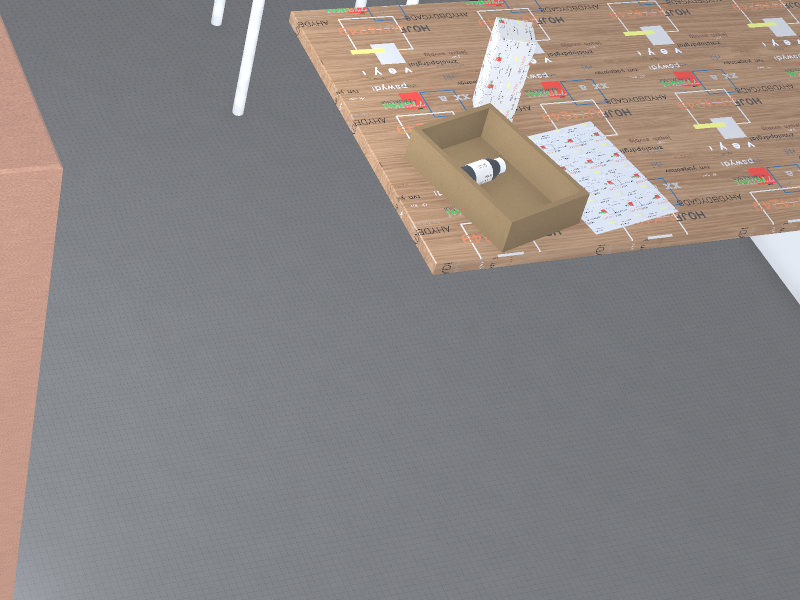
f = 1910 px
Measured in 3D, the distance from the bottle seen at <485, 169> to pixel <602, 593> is 90 cm.
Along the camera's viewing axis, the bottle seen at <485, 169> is 366 cm out.
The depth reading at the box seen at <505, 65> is 375 cm.
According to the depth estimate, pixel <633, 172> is 383 cm from the camera.
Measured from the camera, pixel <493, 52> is 375 cm away.
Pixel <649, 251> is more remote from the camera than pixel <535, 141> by 89 cm.
